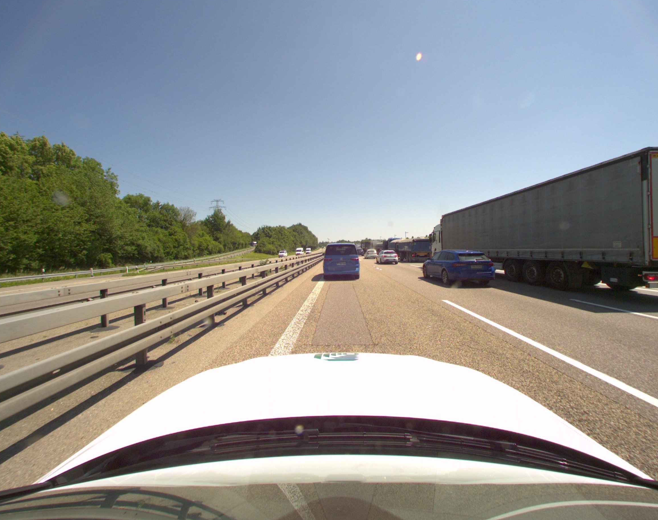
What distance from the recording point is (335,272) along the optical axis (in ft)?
44.1

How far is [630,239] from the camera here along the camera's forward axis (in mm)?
7117

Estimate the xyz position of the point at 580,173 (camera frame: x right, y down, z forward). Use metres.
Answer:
(8.03, -2.73, 8.56)

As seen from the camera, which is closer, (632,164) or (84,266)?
(632,164)

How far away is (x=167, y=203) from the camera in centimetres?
6758

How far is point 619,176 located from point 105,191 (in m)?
52.1

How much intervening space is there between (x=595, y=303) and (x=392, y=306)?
5339mm

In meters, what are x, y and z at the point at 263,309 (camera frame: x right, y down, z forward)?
(-1.71, 1.27, 7.26)

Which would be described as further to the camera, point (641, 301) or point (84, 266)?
point (84, 266)

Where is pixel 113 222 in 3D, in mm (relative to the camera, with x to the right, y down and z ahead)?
(-31397, -5437, 40252)

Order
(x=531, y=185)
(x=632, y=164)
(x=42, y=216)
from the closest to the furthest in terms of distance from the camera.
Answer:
(x=632, y=164)
(x=531, y=185)
(x=42, y=216)

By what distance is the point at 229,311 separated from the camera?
7084 mm

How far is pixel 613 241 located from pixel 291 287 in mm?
10398

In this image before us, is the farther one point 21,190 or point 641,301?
point 21,190

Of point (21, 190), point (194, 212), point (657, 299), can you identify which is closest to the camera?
point (657, 299)

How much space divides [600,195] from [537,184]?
2.72m

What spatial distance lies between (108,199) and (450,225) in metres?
46.2

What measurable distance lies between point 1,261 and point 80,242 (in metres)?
9.53

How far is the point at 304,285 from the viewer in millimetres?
11823

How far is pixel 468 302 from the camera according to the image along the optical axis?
301 inches

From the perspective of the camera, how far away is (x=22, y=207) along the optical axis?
2826 centimetres

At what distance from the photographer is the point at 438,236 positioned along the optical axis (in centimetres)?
2119

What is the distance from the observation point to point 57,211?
33861mm
